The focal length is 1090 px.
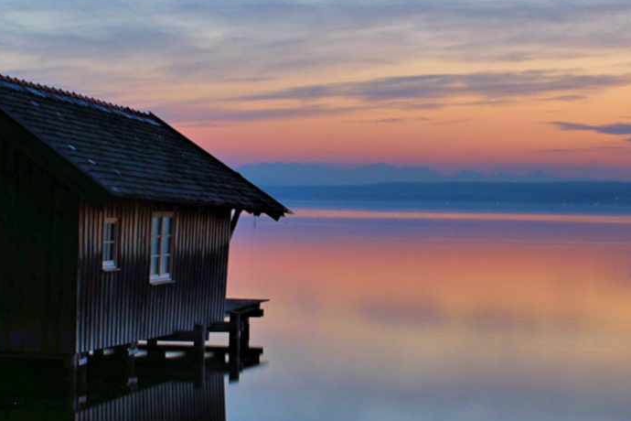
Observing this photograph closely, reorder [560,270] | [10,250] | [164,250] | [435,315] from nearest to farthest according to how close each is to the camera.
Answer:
[10,250]
[164,250]
[435,315]
[560,270]

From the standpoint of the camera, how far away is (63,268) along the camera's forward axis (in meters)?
17.2

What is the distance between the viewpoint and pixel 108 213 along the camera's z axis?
18.3 m

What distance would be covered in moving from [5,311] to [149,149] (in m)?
5.41

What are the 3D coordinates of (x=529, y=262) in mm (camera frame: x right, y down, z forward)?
(13063, 3169, 66418)

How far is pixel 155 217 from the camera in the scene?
20.0 metres

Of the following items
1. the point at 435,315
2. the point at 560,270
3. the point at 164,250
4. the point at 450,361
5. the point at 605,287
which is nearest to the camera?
the point at 164,250

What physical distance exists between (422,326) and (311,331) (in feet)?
12.4

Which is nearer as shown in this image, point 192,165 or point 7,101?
point 7,101

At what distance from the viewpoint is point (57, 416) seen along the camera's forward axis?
16836 millimetres

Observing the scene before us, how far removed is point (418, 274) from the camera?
5553 centimetres

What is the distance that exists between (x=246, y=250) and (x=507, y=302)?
39857mm

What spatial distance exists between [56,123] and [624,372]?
1437 cm

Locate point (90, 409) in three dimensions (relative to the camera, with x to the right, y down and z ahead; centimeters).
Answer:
(-366, 323, 1756)

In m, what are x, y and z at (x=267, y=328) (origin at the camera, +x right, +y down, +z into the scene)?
(-1.46, 3.58, 32.98)

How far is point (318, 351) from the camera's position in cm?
2780

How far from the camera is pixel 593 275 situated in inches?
2236

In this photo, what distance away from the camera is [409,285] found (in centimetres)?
4880

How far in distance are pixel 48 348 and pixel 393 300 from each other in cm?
2526

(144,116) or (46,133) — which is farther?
(144,116)

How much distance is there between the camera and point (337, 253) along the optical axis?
7346 cm

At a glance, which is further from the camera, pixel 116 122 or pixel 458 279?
pixel 458 279

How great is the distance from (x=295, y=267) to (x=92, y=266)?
41967mm
